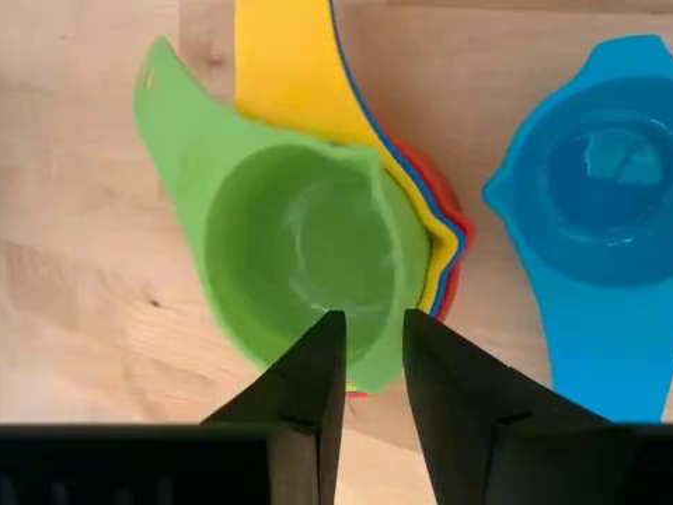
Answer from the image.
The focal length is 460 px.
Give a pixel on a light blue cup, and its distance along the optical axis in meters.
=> x=621, y=183, 0.15 m
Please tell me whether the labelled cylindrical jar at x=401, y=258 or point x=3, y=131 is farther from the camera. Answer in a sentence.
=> The camera can't see the labelled cylindrical jar from here.
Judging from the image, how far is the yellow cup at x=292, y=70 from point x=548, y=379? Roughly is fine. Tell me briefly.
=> Close to 0.15 m.
